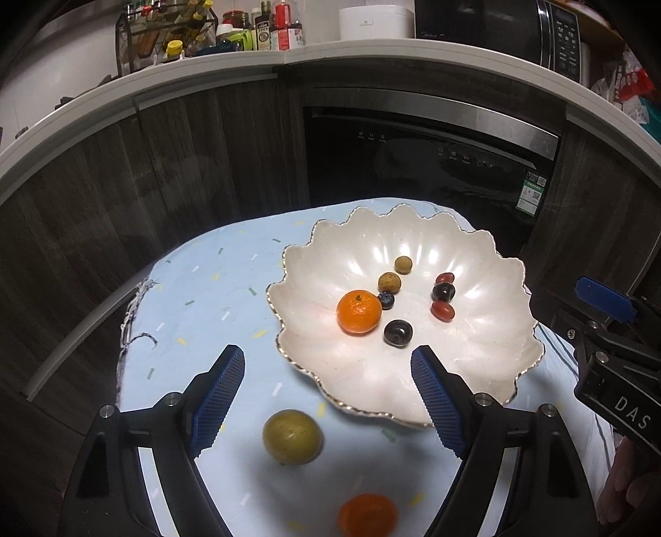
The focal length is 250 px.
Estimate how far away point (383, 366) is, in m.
0.24
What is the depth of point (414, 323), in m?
0.27
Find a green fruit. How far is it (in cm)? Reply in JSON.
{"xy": [293, 437], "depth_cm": 16.2}
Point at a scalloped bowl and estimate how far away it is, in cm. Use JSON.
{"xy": [488, 372], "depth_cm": 20.2}
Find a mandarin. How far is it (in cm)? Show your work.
Location: (359, 311)
Endpoints: (359, 289), (359, 335)
Apparent span = 335 - 289 = 46 px
Physical span ≈ 4.7 cm
Depth = focal length · physical span / apparent span = 250 · 4.7 / 46 = 25.5 cm
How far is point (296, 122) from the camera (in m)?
0.59
